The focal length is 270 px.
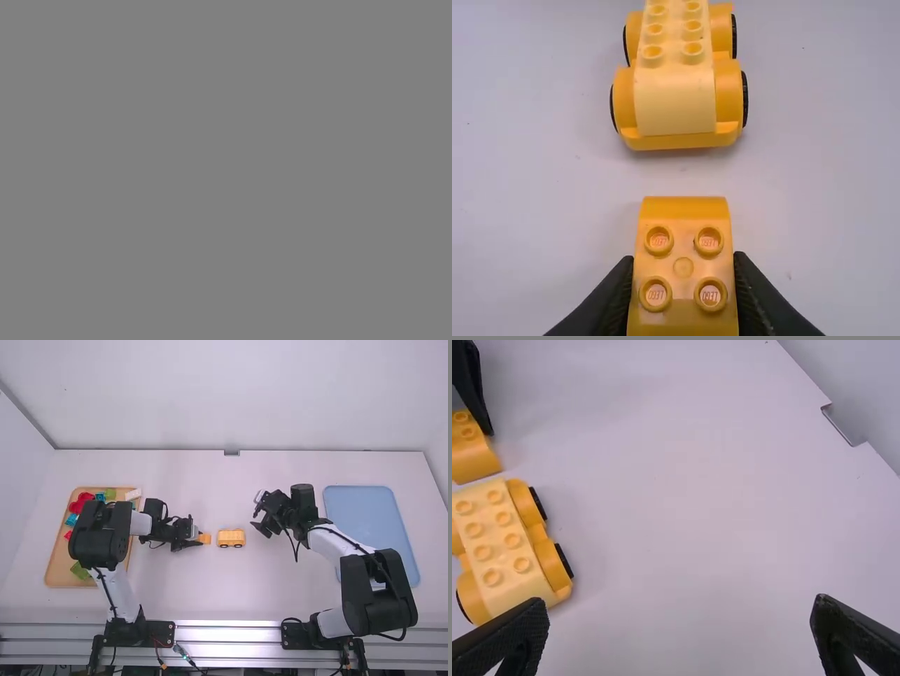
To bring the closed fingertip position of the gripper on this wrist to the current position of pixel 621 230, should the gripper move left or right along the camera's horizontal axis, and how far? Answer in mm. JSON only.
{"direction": "left", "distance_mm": 26}

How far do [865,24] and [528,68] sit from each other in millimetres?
223

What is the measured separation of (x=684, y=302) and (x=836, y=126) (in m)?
0.11

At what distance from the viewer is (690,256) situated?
0.09 m

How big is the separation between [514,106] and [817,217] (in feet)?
0.58

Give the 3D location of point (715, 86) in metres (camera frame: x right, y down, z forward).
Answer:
(0.013, -0.033, 0.109)

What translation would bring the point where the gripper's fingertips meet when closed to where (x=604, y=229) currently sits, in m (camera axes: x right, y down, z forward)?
(-0.034, -0.009, 0.023)

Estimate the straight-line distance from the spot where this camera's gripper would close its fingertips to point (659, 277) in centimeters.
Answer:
1.6

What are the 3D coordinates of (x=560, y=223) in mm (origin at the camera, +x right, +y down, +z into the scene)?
(-54, 24, 121)

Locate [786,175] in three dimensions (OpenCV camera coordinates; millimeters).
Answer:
(47, 2, 123)

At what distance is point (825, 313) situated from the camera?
0.09 meters

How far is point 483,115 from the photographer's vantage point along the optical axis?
162 millimetres

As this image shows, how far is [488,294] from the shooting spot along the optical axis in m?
0.11

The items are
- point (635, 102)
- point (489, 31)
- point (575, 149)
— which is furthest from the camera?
point (489, 31)

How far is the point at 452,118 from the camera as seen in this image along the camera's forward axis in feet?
0.54

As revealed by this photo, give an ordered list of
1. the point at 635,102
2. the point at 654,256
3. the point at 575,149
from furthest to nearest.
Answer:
the point at 575,149, the point at 635,102, the point at 654,256

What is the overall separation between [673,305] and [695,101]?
72 millimetres

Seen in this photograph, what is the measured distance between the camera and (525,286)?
0.353ft

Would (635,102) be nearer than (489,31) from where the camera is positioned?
Yes

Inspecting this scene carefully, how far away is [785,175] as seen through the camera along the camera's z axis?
123 mm

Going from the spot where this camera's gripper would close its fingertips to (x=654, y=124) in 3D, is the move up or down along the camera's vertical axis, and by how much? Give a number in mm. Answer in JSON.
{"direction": "up", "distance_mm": 53}

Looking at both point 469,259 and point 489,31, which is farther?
point 489,31

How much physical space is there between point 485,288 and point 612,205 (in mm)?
59

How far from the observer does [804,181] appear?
12.1 cm

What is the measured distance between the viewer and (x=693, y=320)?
0.08 m

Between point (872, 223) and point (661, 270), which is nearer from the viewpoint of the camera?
point (661, 270)

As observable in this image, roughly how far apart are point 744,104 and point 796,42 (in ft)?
0.29
